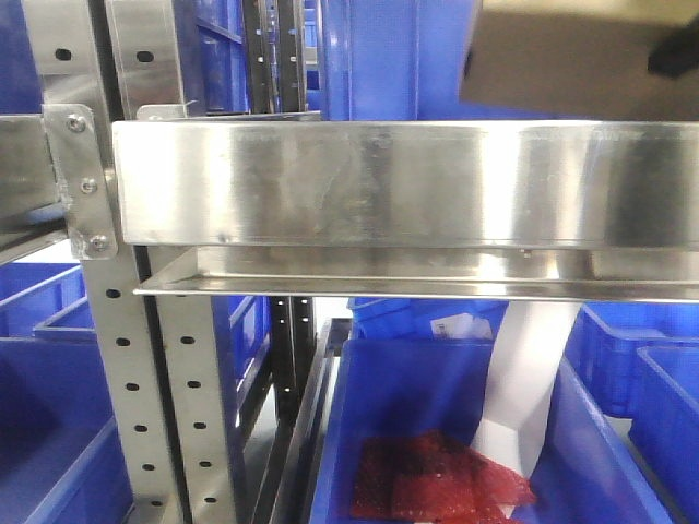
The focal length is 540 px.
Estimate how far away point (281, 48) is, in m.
1.044
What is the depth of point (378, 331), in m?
0.962
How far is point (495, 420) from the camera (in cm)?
91.1
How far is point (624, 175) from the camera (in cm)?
28.4
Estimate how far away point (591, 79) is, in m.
0.401
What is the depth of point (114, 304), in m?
0.478
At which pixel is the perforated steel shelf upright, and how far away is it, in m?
(162, 378), 0.504 m
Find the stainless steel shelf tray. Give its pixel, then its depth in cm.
(517, 210), 29.3 cm
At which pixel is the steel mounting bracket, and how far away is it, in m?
(75, 150), 0.420 m
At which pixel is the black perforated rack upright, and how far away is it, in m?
(274, 32), 1.013 m
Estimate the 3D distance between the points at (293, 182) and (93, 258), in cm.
25.1
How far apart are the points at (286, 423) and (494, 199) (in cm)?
113.4
